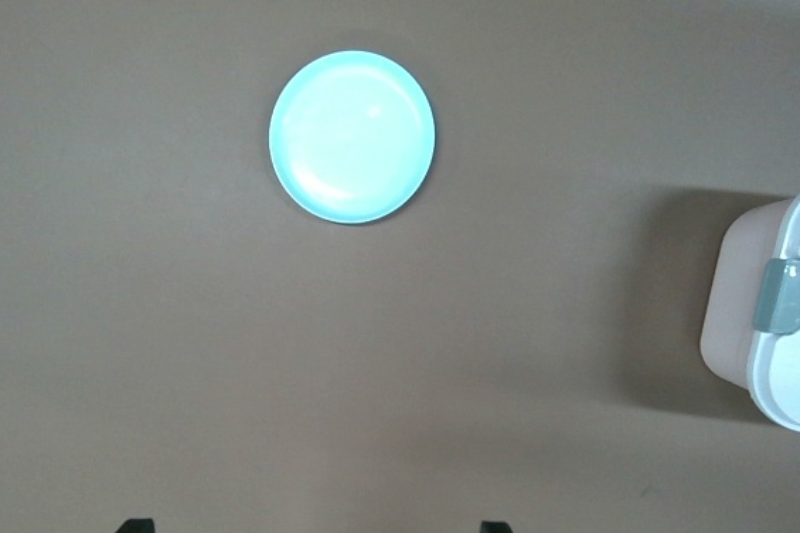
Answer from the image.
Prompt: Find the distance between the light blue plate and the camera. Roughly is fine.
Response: 62 centimetres.

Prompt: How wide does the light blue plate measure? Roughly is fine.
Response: 18 centimetres.

